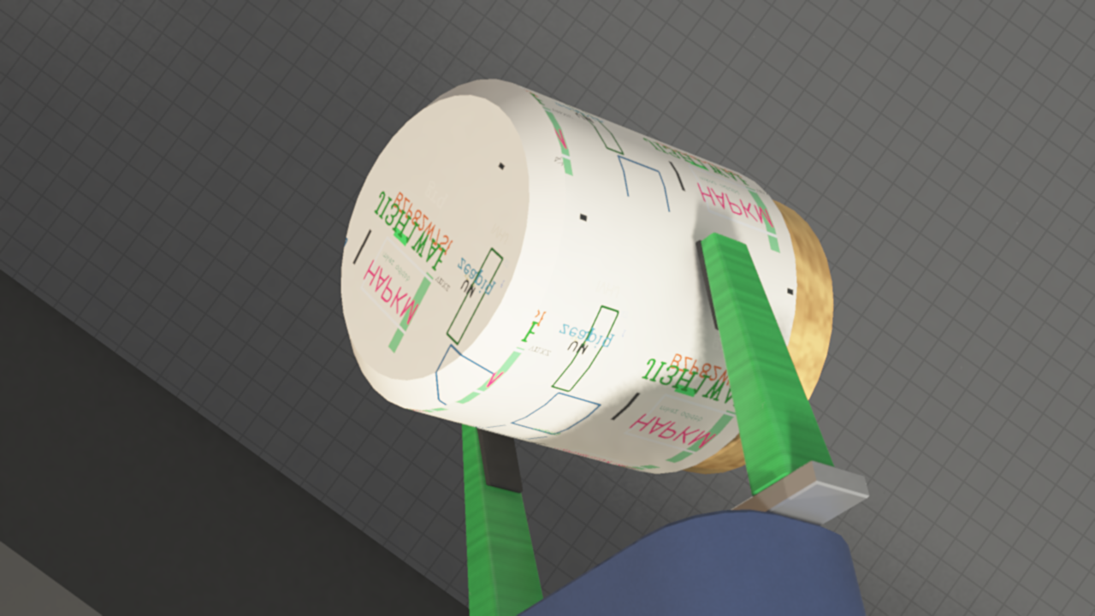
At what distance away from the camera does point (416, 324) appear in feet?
1.869

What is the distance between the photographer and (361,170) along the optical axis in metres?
1.527

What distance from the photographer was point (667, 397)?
581mm

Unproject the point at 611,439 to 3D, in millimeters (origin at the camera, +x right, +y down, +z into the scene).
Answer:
(16, 33, 590)

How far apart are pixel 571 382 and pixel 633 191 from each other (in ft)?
0.160

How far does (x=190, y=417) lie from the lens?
143.2 cm

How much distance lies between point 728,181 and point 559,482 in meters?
0.923

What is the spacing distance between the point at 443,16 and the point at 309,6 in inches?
3.49

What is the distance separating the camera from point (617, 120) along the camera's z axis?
1.530 metres

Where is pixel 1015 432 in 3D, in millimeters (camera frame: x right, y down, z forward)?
(304, 81, 1516)

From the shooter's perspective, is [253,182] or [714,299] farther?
[253,182]

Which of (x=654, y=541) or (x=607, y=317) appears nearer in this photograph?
(x=654, y=541)

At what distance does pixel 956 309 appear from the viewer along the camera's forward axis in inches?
59.91

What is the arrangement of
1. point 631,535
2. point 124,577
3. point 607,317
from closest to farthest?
1. point 607,317
2. point 124,577
3. point 631,535

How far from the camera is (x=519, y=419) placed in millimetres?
574

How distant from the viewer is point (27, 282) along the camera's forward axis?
152.2 cm

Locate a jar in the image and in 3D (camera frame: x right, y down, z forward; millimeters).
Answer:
(565, 281), at (4, -6, 548)

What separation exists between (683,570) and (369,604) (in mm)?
617
